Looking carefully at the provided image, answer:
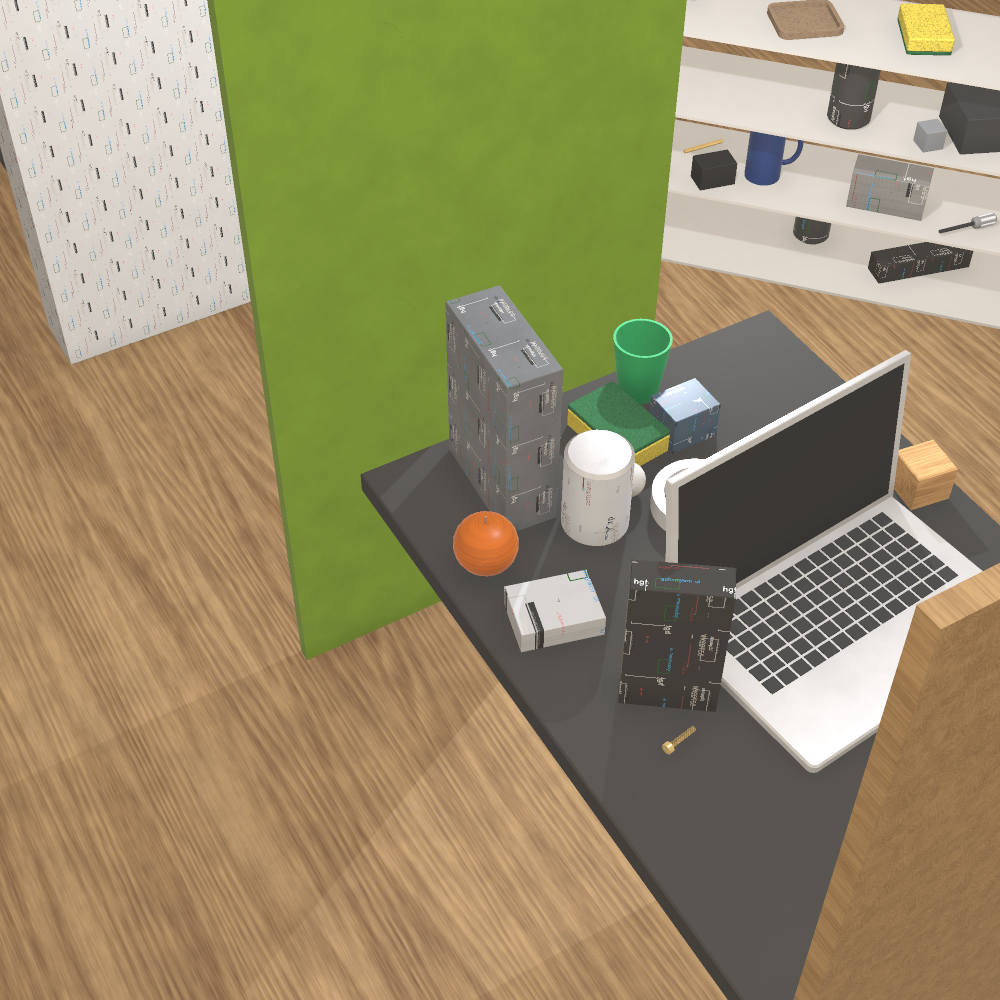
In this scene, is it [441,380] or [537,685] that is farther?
[441,380]

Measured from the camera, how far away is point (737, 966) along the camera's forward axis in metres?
1.362

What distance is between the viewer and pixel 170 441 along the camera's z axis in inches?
105.02

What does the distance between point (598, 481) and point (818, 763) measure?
1.173ft

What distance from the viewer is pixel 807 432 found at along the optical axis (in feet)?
5.129

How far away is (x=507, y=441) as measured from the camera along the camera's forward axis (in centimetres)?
159.8

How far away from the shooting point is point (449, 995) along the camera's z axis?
1992 millimetres

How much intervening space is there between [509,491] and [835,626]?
36.3cm

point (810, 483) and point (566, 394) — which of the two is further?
point (566, 394)

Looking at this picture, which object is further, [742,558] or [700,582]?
[742,558]

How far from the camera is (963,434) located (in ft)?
8.814

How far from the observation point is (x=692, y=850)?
1440mm

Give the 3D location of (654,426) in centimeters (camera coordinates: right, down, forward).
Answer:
(17.4, -8.3, 177.2)

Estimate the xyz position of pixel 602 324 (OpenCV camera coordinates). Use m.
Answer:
(0.143, -0.245, 2.200)

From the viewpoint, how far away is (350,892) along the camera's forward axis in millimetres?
2090

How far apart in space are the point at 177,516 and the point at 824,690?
1.319m

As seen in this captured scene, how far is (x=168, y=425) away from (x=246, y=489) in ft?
0.697
